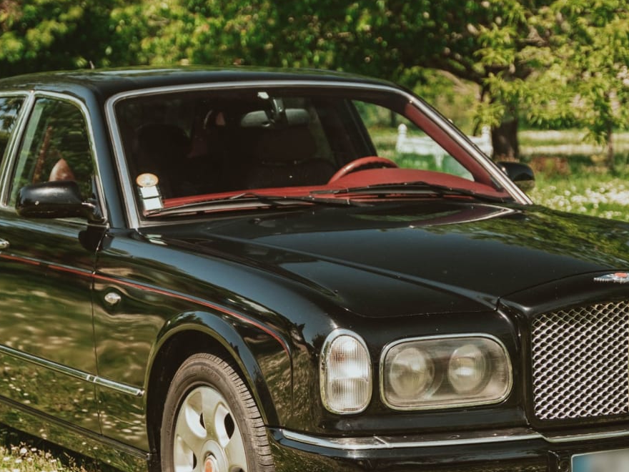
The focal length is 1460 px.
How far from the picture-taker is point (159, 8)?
27.1 metres

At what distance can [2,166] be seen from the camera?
6.55 meters

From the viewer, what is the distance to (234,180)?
231 inches

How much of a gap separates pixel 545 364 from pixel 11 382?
267 cm

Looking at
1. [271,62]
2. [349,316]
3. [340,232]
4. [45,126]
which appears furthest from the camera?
[271,62]

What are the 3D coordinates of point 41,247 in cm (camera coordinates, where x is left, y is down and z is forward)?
(110, 5, 590)

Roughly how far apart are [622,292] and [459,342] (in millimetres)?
551

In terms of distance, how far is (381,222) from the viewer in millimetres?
5362

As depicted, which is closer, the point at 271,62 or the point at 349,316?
the point at 349,316

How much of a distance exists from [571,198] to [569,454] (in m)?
17.2

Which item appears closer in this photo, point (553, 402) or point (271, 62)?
point (553, 402)

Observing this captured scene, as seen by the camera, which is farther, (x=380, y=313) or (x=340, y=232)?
(x=340, y=232)

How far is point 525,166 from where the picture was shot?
6.70m

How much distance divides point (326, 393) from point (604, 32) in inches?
402

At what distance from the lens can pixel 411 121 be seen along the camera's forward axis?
259 inches

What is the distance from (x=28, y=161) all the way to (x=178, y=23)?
837 inches

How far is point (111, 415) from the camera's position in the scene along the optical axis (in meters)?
5.43

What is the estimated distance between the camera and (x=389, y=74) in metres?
28.1

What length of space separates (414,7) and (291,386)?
73.3ft

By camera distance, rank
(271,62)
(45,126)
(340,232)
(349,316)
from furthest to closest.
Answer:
(271,62)
(45,126)
(340,232)
(349,316)

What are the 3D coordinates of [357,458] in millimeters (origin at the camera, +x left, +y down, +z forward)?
(-123, 640, 4217)

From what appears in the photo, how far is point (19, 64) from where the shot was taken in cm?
2475

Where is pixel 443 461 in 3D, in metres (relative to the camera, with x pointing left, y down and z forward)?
(-0.37, 0.65, 4.23)
